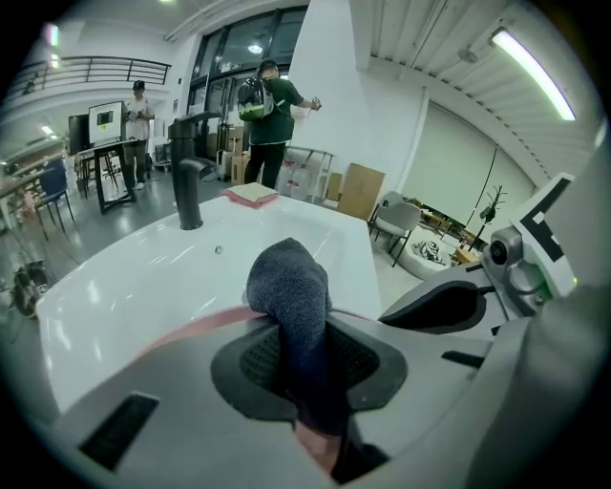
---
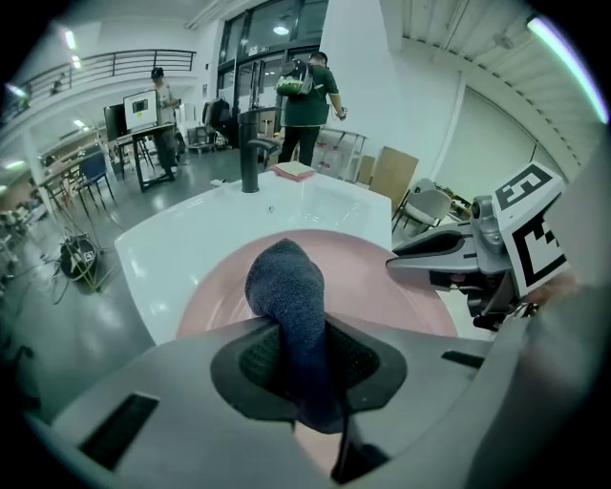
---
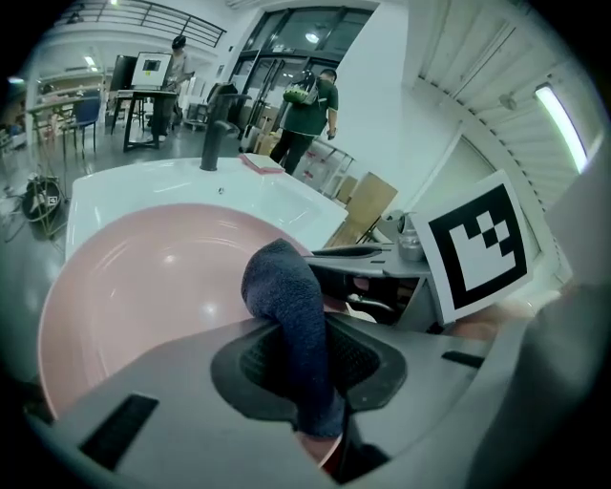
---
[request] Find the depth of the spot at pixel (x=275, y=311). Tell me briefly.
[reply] 9.1 centimeters or so.
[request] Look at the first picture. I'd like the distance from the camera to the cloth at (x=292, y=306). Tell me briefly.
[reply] I'd say 8.6 centimeters.
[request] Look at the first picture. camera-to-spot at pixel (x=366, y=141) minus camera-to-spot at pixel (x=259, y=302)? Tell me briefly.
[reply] 192.6 centimeters.
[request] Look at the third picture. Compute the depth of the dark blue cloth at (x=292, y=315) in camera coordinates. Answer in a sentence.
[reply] The camera is 8.4 centimeters from the dark blue cloth at (x=292, y=315).
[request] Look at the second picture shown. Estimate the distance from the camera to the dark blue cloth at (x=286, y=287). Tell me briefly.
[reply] 9.7 centimeters or so.
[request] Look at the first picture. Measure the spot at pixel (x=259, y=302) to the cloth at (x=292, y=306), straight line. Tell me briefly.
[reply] About 2.8 centimeters.
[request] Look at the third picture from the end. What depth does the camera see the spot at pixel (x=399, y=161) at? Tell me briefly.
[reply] 201.6 centimeters from the camera.
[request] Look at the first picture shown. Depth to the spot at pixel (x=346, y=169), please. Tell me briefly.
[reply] Looks like 232.8 centimeters.
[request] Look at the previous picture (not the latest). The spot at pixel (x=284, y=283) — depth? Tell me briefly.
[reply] The spot at pixel (x=284, y=283) sits about 9.9 centimeters away.
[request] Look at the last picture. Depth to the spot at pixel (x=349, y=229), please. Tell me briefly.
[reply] Roughly 236.3 centimeters from the viewpoint.
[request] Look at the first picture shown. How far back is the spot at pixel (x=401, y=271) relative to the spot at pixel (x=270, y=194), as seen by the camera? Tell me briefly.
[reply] It's 118.3 centimeters deeper.
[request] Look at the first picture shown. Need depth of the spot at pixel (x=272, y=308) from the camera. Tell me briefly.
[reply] Depth: 9.1 centimeters.
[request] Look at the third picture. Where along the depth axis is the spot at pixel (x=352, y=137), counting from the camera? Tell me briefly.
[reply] That's 211.4 centimeters.
